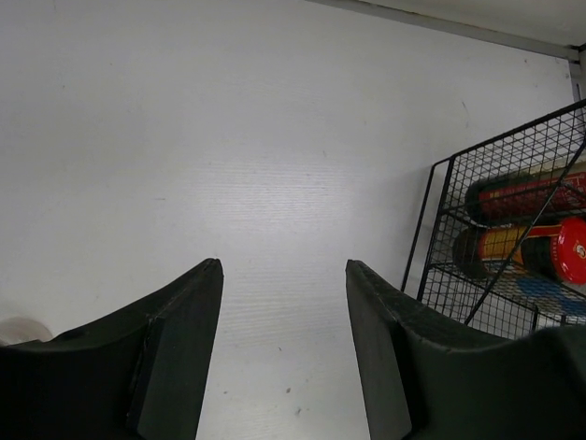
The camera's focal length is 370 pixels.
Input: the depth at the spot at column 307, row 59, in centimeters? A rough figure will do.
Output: 47 cm.
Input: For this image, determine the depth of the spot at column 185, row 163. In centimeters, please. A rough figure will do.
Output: 40 cm.
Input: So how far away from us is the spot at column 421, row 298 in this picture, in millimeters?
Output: 445 mm.
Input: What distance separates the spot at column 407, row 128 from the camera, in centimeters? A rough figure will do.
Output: 51 cm.
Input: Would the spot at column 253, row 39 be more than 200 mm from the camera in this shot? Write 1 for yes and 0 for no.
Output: 1
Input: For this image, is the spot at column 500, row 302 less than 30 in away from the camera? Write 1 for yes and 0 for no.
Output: 1
